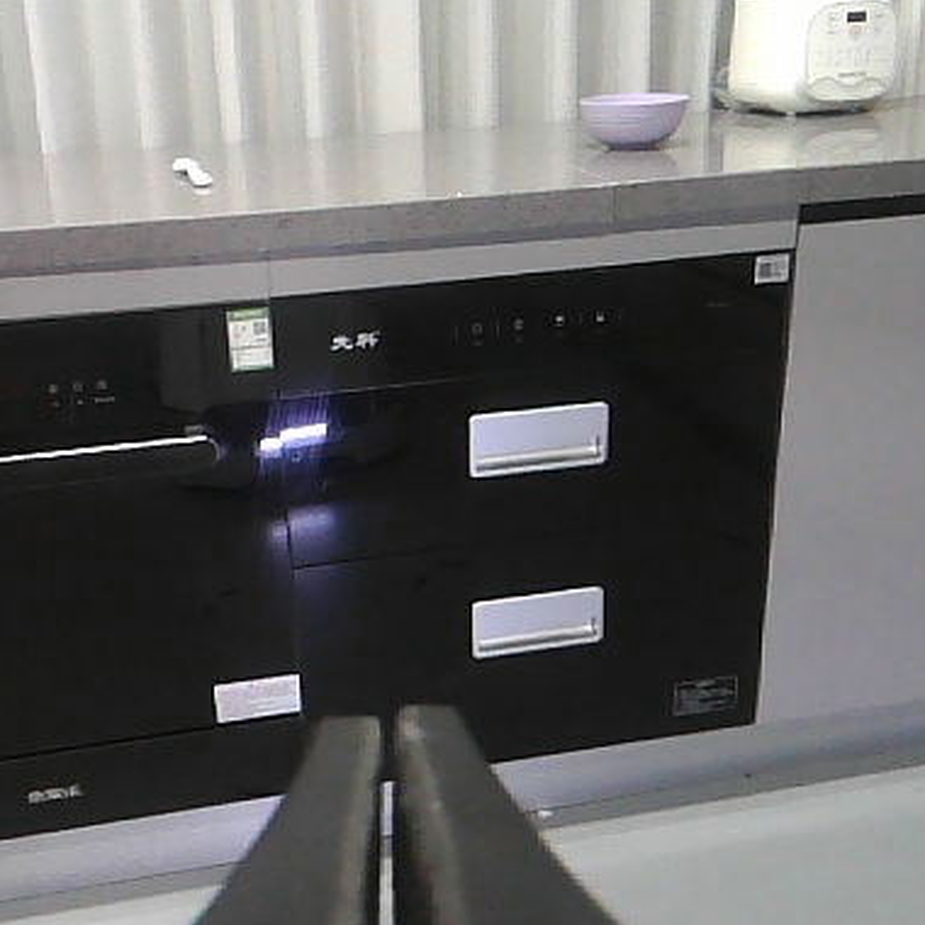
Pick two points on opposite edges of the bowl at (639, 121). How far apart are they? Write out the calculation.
Actual size ≈ 11.5 cm
Opposite edges: (582, 121), (680, 121)
Size in the image = 680 − 582 = 98 px
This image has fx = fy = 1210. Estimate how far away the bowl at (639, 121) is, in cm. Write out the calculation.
Distance = focal length × actual size / size in the image = 1210 × 11.5 / 98 = 142.0 cm
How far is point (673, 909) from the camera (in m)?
1.418
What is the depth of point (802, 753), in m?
1.618
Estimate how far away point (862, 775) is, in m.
1.636
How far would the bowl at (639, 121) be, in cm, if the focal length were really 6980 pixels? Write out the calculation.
Distance = focal length × actual size / size in the image = 6980 × 11.5 / 98 = 819.1 cm
